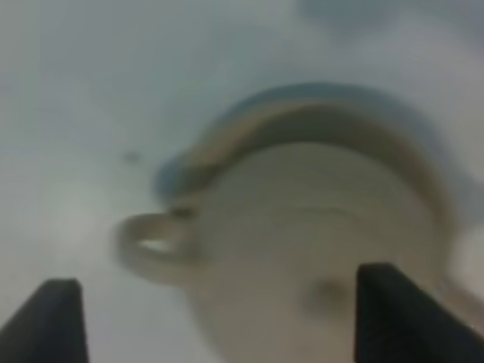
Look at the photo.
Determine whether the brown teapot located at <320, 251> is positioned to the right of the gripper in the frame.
Yes

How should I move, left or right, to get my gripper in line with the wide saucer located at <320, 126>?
Right

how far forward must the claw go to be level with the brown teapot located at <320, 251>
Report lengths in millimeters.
About 111 millimeters

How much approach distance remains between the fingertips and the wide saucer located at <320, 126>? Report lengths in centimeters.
About 14.0 centimeters

